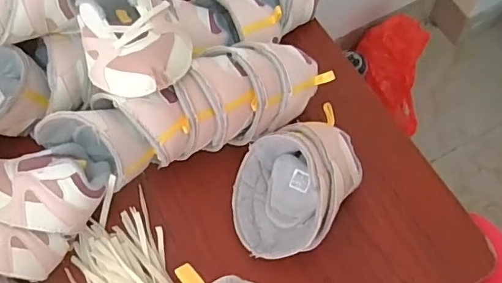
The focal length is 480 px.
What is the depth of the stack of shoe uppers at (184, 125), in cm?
51.0
